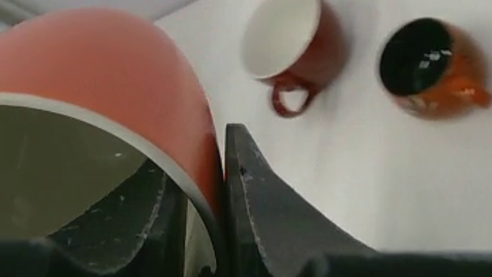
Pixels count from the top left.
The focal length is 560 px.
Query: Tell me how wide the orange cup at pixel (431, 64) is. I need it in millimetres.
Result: Approximately 81 mm
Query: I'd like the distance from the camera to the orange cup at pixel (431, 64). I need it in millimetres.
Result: Approximately 481 mm
